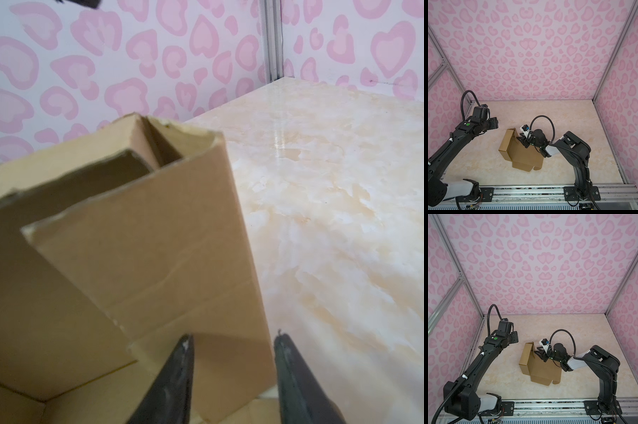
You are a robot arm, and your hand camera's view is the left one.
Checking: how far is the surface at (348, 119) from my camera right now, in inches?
14.1 inches.
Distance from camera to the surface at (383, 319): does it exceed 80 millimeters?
Yes.
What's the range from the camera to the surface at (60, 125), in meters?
0.505 meters.
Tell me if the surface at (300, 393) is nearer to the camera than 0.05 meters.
No.
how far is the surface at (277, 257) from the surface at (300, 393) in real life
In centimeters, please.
15.8 centimeters.
